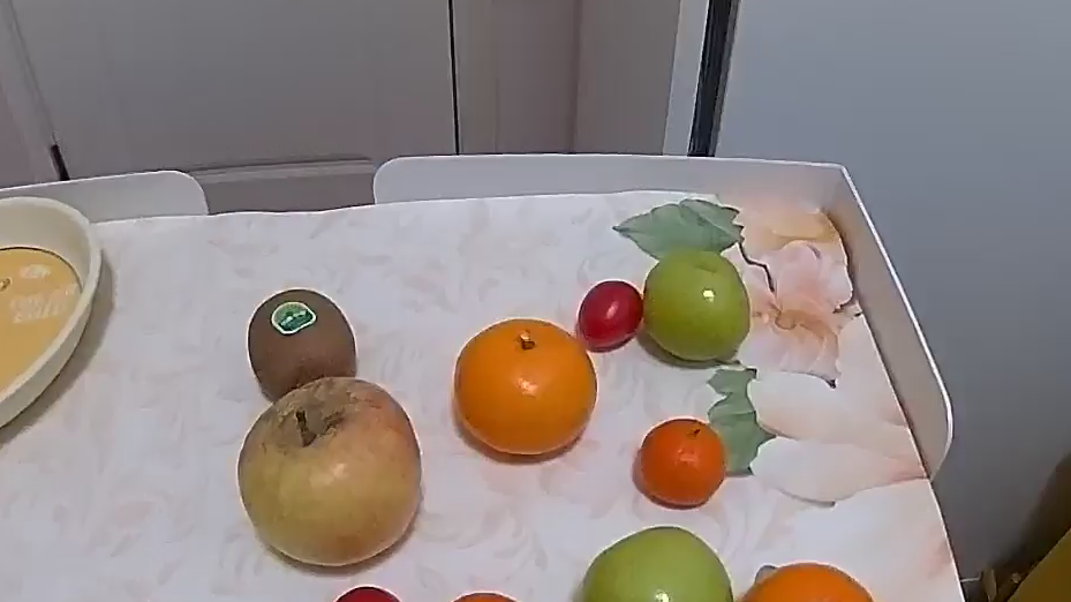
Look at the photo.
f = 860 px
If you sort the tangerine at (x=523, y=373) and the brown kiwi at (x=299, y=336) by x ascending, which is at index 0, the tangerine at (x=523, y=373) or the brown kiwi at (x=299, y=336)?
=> The brown kiwi.
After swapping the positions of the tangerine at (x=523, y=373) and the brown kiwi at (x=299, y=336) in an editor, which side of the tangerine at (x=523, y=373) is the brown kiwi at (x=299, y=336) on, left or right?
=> Right.
